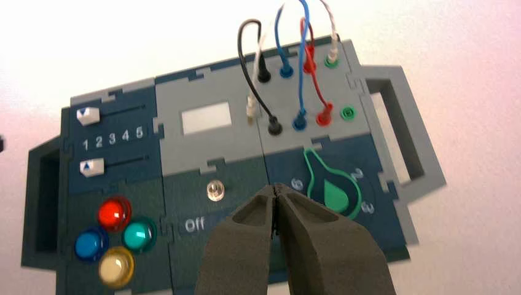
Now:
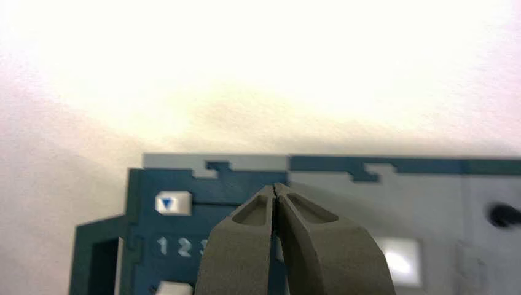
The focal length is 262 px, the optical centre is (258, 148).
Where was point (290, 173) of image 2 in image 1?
[155, 85]
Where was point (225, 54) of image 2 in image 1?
[135, 52]
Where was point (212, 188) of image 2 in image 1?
[113, 105]
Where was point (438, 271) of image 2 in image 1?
[239, 113]
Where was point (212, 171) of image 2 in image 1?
[112, 96]
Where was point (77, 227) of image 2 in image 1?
[30, 152]
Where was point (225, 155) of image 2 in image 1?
[120, 86]
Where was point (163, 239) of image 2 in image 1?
[86, 141]
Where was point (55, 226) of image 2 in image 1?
[18, 196]
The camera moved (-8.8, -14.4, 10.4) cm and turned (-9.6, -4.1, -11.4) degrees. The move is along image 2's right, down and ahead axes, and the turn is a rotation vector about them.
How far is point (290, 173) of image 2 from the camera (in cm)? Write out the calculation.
Match in image 1: (155, 85)
Lens distortion: small
With the camera's turn undone = (155, 85) rotated by (9.6, 4.1, 11.4) degrees = (190, 20)
Disparity in y = 20 - 173 = -153 px
Pixels from centre = 20 - 148 = -128 px
Depth = (focal length · move down - pixels from centre · move ahead) / disparity = (262 · (-14.4) - (-128) · 10.4) / (-153) = (-3772.8 - (-1331.2)) / (-153) = -2441.6 / (-153) = 16.0 cm
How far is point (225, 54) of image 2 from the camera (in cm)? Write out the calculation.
Match in image 1: (135, 52)
Lens distortion: small
With the camera's turn undone = (135, 52) rotated by (9.6, 4.1, 11.4) degrees = (174, -20)
Disparity in y = -20 - 54 = -74 px
Pixels from centre = -20 - 148 = -168 px
Depth = (focal length · move down - pixels from centre · move ahead) / disparity = (262 · (-14.4) - (-168) · 10.4) / (-74) = (-3772.8 - (-1747.2)) / (-74) = -2025.6 / (-74) = 27.4 cm
